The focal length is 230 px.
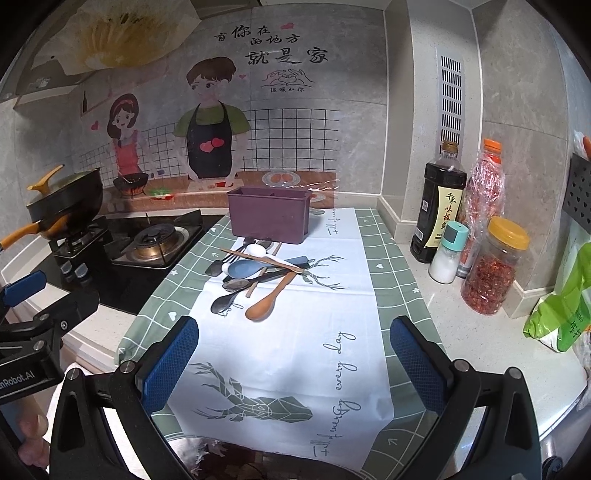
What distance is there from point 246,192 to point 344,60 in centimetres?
48.3

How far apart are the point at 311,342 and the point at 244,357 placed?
0.302ft

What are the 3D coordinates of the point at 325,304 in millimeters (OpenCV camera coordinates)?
(49, 86, 354)

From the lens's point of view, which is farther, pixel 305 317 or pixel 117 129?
pixel 117 129

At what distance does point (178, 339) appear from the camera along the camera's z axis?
0.085m

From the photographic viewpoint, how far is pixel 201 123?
0.593 m

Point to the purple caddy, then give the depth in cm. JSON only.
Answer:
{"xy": [269, 213], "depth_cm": 49.8}

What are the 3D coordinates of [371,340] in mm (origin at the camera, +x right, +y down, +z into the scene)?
(106, 125, 287)

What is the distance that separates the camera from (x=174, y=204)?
734mm

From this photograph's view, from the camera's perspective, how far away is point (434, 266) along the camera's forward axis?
39.4 cm

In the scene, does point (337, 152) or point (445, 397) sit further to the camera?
point (337, 152)

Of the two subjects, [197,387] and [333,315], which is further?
[333,315]

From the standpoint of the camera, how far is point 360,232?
1.813ft

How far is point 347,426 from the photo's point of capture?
0.182 m

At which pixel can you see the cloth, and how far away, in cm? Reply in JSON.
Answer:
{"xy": [295, 350], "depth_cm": 27.8}

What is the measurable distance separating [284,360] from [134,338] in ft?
0.740

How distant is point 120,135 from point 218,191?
1.666 feet

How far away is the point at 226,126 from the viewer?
597mm

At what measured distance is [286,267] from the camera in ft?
1.406
